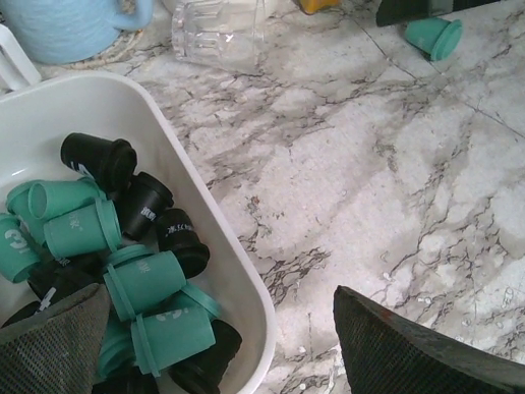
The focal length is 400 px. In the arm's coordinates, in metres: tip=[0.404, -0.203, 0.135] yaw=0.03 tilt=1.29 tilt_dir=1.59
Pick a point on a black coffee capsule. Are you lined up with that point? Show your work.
Black coffee capsule: pixel (197, 374)
Spot straight below the gripper: (205, 335)
Gap right in the picture ≈ -0.005 m
Gap up in the picture ≈ -0.019 m
Picture right, in the arm's axes = (cos(yaw), sin(yaw)) = (cos(0.03), sin(0.03)) = (1.000, 0.030)
Picture up, in the arm's axes = (-sin(yaw), cos(yaw)) = (-0.030, 1.000)
Move = gap right * picture right + gap up * picture up = -0.005 * (1.000, 0.030) + (-0.019) * (-0.030, 1.000) = (-0.004, -0.019) m
Goal = tip + move = (0.404, -0.203) + (-0.004, -0.019) = (0.400, -0.222) m
Distance to move = sqrt((-0.004)^2 + (-0.019)^2) = 0.019 m
Lined up (within 0.02 m)? 0.019 < 0.02, so yes
